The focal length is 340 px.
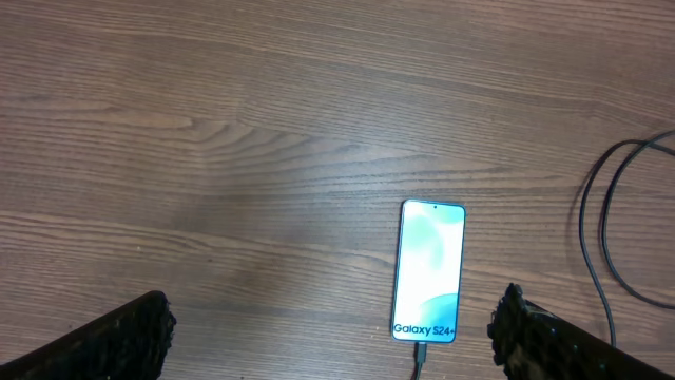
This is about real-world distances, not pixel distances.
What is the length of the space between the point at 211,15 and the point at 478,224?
0.392m

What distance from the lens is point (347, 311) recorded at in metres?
0.384

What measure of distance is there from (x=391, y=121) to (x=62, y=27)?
374 mm

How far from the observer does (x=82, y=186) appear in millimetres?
358

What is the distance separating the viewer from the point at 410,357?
39.0cm

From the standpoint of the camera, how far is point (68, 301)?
0.351 meters

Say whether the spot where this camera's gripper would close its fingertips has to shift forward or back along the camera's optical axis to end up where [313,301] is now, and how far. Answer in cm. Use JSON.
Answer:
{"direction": "forward", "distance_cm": 28.5}

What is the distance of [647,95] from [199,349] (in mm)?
632

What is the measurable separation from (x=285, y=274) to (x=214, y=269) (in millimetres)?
76

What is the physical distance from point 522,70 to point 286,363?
17.67 inches

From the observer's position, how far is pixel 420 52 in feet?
1.350

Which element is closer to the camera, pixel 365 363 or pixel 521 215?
pixel 365 363

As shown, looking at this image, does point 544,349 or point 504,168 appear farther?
point 504,168

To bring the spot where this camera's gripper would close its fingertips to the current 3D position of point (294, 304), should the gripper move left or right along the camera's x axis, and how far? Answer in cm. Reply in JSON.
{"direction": "left", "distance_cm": 4.7}

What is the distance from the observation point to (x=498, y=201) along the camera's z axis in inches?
16.25

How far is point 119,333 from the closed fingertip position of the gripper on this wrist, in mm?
52

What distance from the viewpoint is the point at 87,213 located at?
358 millimetres

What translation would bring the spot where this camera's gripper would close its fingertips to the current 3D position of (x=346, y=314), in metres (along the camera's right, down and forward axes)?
(0.010, 0.105, 0.289)

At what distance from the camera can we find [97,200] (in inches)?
14.15

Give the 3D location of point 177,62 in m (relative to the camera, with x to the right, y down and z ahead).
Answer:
(-0.178, -0.142, 0.378)

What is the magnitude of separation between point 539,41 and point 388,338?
16.16 inches

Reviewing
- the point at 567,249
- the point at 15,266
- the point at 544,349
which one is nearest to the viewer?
the point at 544,349

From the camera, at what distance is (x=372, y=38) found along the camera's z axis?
0.406m

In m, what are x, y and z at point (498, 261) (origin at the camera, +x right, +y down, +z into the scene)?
(0.192, 0.085, 0.409)

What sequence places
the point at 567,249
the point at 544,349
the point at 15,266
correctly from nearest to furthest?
the point at 544,349, the point at 15,266, the point at 567,249

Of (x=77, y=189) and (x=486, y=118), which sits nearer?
(x=77, y=189)

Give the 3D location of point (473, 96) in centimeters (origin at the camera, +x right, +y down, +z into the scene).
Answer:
(16.4, -11.5, 41.6)
